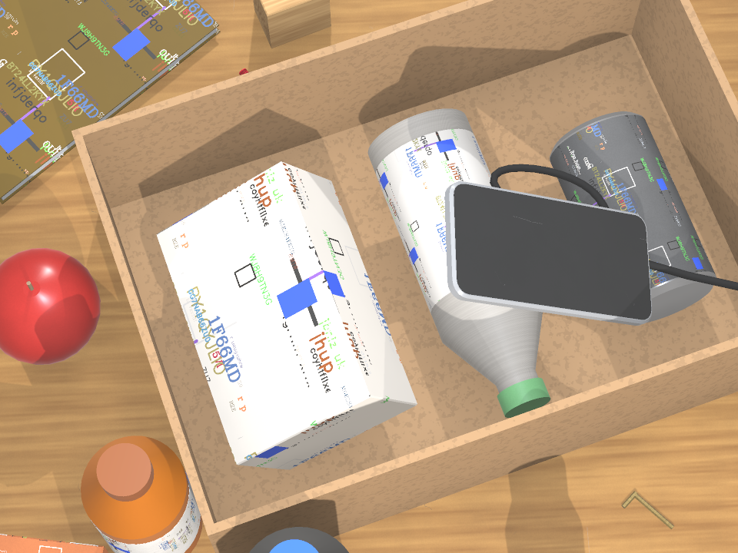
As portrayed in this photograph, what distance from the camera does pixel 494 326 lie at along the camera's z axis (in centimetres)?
111.2

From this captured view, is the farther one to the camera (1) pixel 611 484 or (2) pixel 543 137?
(2) pixel 543 137

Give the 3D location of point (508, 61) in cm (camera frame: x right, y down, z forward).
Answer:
(9.2, -14.2, 121.6)

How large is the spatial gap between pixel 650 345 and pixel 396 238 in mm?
177

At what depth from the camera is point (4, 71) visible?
4.043 feet

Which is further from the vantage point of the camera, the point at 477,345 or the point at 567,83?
the point at 567,83

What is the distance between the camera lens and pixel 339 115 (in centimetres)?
119.9

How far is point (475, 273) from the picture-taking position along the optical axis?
1039 mm

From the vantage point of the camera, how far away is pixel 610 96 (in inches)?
48.43

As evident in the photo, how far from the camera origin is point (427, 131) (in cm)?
114.8

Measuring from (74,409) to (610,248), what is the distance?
352mm

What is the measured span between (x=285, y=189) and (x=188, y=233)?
0.235 ft

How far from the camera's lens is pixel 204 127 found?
1145 millimetres

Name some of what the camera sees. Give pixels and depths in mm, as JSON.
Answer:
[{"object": "bottle", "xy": [418, 217], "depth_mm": 1138}]

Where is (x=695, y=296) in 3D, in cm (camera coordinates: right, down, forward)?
(20.4, 1.2, 115.2)

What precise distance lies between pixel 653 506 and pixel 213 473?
0.27 metres

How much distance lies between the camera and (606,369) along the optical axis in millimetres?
1166

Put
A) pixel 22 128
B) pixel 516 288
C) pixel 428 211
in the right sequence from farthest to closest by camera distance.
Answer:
pixel 22 128
pixel 428 211
pixel 516 288
